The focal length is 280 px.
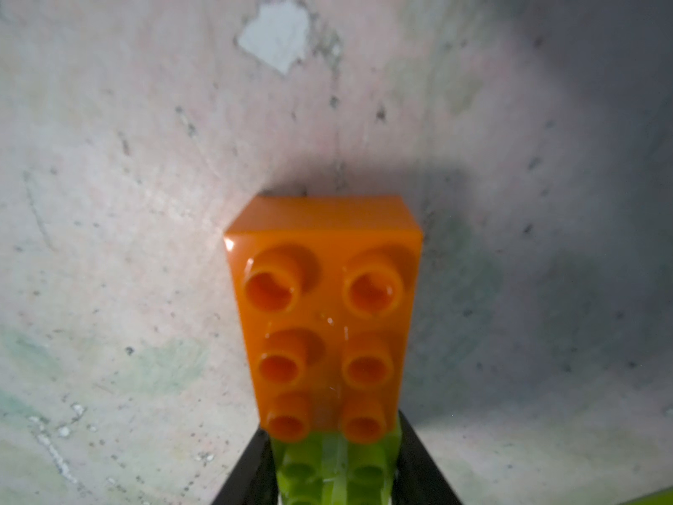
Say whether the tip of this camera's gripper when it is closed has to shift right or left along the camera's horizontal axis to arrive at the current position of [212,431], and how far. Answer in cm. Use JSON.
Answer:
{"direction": "left", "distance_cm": 4.1}

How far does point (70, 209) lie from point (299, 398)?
0.220 feet

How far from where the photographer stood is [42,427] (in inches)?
3.83

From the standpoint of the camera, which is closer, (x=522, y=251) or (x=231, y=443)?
(x=522, y=251)

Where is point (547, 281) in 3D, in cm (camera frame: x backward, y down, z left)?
(-7.2, 0.7, -5.2)

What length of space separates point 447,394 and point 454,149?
0.069m

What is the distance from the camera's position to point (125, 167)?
6.1 cm

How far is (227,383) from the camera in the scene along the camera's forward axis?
0.088 meters

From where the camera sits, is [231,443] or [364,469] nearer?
[364,469]

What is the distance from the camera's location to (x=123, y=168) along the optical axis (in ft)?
0.199

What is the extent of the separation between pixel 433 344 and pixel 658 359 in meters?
0.065

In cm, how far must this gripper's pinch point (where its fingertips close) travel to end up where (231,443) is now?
3.8

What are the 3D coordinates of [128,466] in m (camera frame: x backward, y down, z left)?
(-0.108, 0.079, 0.083)

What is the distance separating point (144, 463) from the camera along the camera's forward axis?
0.107m

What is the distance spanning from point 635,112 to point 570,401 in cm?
7.8

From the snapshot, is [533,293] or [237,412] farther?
[237,412]

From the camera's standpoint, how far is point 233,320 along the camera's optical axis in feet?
0.255

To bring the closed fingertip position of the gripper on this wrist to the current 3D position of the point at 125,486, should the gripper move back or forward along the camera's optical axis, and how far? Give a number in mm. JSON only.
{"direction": "forward", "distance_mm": 20}

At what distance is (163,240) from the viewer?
0.068 meters

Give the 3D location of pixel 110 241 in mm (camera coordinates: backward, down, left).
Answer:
(-68, -2, 56)

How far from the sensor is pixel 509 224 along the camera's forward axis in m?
0.066

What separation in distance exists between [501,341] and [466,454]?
5.0 centimetres

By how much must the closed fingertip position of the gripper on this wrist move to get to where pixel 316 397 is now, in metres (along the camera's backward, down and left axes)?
(0.033, -0.024, 0.001)

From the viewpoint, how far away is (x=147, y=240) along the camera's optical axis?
2.67 inches
